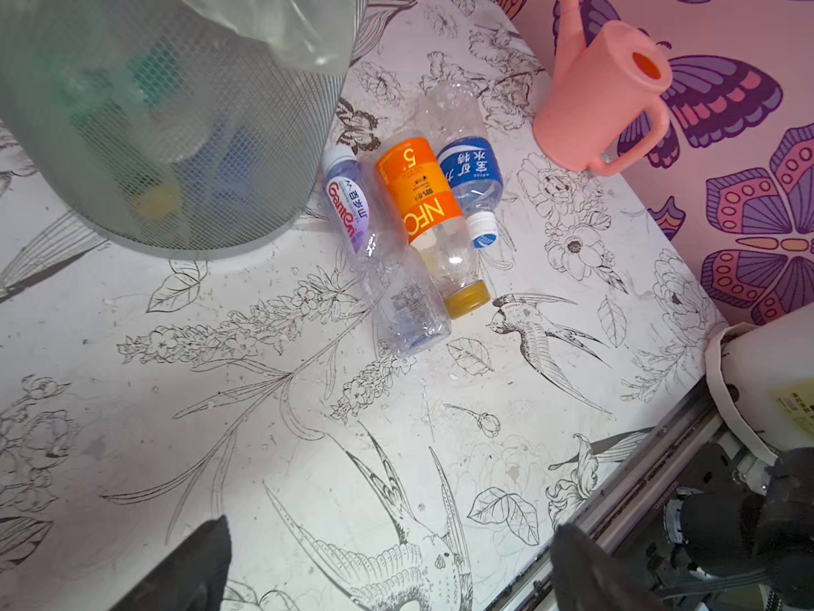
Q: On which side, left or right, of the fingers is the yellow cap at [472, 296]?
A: right
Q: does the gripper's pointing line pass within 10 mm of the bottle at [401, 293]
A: no
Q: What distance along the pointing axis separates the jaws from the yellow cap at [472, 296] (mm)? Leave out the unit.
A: 242
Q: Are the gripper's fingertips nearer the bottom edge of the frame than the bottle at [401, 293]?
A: yes
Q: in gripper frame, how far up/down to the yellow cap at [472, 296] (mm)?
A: down 35
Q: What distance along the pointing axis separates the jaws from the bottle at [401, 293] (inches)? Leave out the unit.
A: 9.1
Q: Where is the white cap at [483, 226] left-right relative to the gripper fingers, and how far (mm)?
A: right 86
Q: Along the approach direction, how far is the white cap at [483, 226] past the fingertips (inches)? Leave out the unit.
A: 11.6
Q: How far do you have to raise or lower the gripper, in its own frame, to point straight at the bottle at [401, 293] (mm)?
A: down 28
